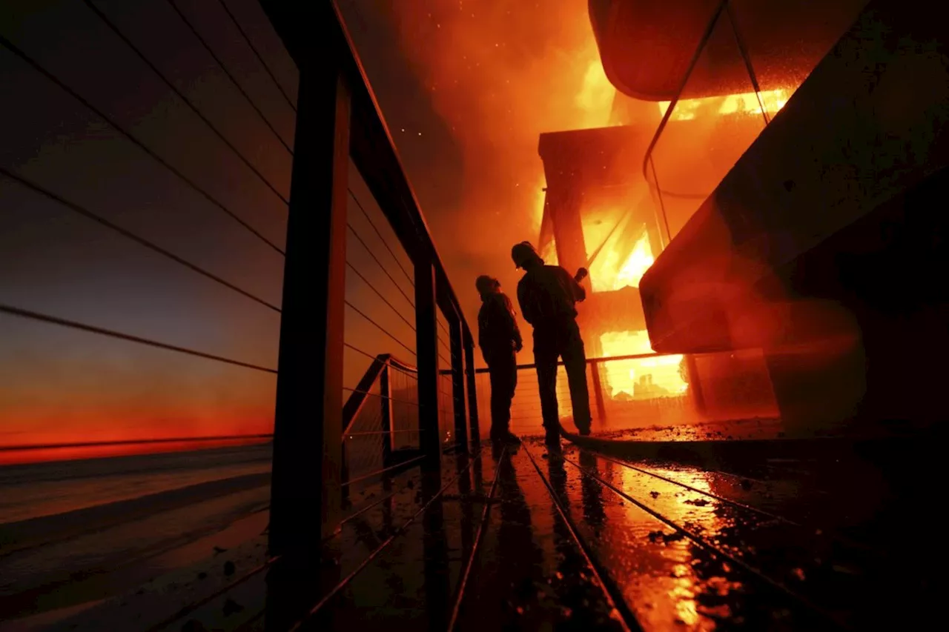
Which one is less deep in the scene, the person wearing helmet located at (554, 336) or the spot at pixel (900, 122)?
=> Should be the spot at pixel (900, 122).
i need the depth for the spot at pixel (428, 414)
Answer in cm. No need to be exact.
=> I'd say 309cm.
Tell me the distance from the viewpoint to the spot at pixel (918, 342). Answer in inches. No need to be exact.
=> I'd estimate 113in.
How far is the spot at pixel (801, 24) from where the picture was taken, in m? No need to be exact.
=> The spot at pixel (801, 24) sits about 3.54m away.
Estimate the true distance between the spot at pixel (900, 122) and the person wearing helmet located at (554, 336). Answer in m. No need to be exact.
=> Straight line: 2.66m.
